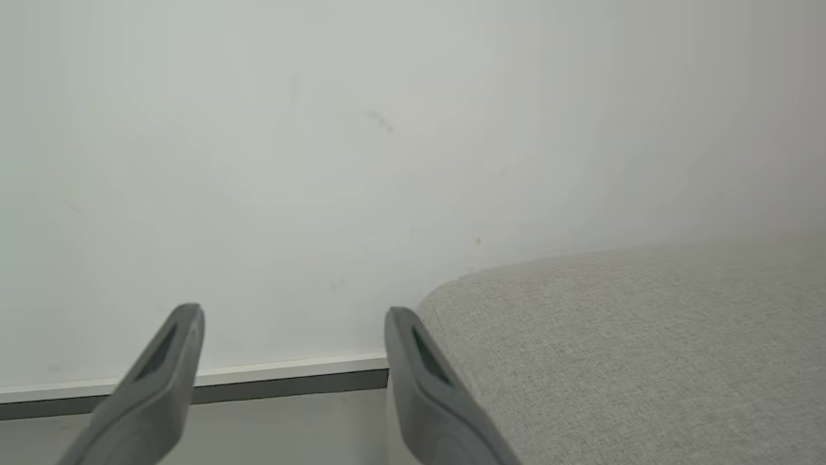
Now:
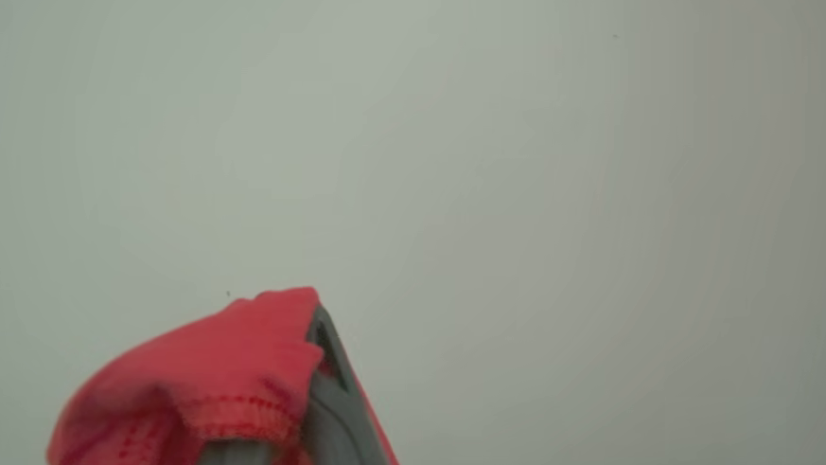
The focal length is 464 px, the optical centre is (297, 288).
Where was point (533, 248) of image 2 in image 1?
out of view
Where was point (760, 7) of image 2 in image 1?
out of view
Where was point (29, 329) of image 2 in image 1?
[133, 42]
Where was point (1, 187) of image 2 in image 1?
out of view
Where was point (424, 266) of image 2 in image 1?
out of view
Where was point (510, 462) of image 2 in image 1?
[646, 120]
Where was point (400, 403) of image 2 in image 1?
[527, 65]
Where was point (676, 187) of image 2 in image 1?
out of view
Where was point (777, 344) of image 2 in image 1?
out of view
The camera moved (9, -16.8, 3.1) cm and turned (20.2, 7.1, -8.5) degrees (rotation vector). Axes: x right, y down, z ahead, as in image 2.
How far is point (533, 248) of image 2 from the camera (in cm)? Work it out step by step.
In image 1: out of view, so can't triangulate
Depth by eye ≈ 56.7 cm
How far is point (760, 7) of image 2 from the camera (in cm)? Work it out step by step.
In image 1: out of view, so can't triangulate
Depth by eye ≈ 52.5 cm
